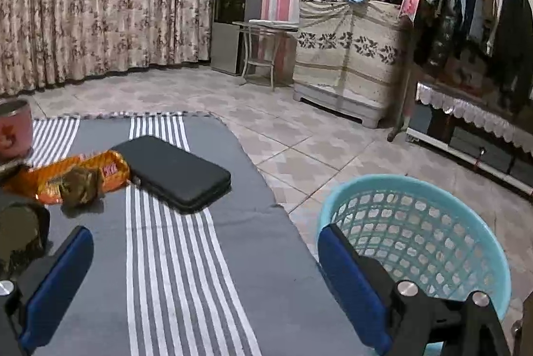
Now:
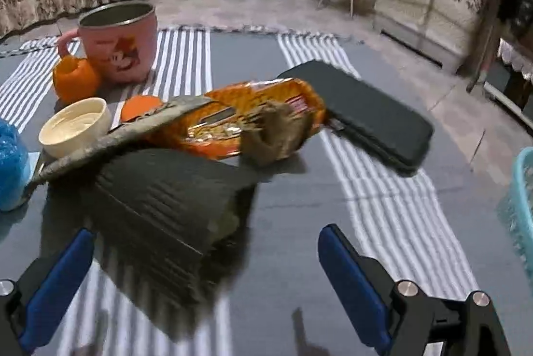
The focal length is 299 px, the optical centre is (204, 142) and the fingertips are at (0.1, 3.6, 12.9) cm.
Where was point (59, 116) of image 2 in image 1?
out of view
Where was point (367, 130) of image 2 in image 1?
[158, 183]
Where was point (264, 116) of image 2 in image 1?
[68, 174]
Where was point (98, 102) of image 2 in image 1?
out of view
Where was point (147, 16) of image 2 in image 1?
[23, 110]
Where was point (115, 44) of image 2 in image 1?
[0, 130]
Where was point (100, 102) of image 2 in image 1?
out of view
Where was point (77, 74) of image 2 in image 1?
out of view
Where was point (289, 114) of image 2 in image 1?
[83, 173]
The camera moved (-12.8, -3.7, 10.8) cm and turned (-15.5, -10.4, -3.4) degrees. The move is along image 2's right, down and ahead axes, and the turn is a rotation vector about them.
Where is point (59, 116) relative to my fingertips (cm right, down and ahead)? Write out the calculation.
Same point in image 1: out of view, so can't triangulate
Depth ≈ 23.7 cm
Right of the camera ≈ -12.6 cm
Down from the camera ≈ -2.2 cm
From the fingertips = (right, down, depth) - fingertips = (-12.6, -2.2, 23.7) - (0.1, 3.6, 12.9) = (-12.7, -5.8, 10.8) cm
Is that point where the fingertips would close? no
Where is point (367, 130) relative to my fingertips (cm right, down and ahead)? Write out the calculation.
Same point in image 1: (158, 183)
Lens distortion: too large to triangulate
Depth ≈ 22.1 cm
Right of the camera ≈ 13.4 cm
Down from the camera ≈ -1.0 cm
From the fingertips = (right, down, depth) - fingertips = (13.4, -1.0, 22.1) - (0.1, 3.6, 12.9) = (13.3, -4.6, 9.2) cm
Is that point where the fingertips would close? no
